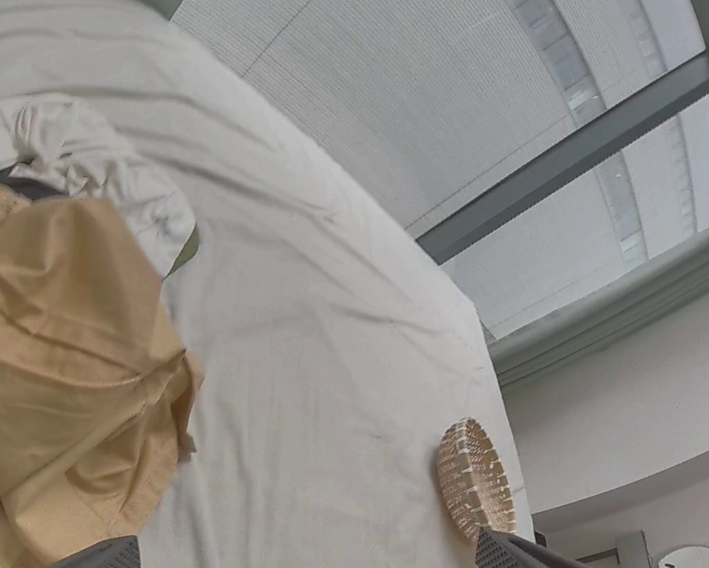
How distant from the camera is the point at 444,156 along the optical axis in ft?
4.707

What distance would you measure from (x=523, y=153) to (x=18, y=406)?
1.684 meters

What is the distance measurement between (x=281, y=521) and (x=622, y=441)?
2.007m

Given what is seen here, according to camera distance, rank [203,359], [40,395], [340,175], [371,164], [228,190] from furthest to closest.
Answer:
[371,164], [340,175], [228,190], [203,359], [40,395]

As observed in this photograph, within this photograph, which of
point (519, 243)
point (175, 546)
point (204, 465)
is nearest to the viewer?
point (175, 546)

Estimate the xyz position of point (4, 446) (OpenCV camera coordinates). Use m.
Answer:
(-0.182, 0.077, 0.121)

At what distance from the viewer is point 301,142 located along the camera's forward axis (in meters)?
1.096

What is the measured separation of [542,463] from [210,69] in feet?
7.537

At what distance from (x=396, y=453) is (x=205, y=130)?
71.2cm

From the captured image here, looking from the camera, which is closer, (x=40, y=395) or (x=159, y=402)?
(x=40, y=395)

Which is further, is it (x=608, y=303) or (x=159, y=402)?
(x=608, y=303)

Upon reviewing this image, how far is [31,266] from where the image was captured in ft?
0.537

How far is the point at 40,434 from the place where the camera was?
0.137 meters

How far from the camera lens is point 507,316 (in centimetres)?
187.2

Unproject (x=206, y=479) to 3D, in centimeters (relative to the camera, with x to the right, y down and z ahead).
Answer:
(-14.4, 19.0, 30.1)

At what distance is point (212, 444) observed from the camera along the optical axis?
331 mm

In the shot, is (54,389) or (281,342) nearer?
(54,389)

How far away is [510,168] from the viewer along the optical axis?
148.4cm

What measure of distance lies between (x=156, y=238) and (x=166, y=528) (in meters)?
0.328

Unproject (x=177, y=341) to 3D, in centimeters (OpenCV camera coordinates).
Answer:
(-13.4, 4.0, 25.1)

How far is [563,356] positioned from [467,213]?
101.2 centimetres

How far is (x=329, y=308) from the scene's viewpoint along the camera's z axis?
2.160 ft

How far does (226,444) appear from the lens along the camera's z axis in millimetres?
343
